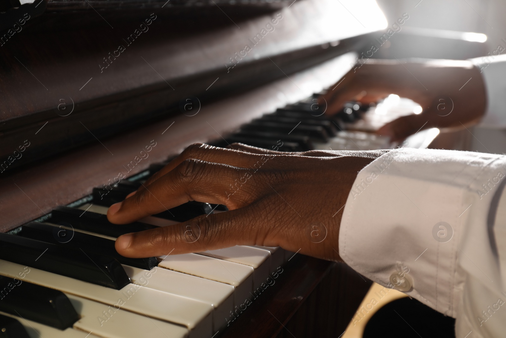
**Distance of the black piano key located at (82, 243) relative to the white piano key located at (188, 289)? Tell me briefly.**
About 6.1 centimetres apart.

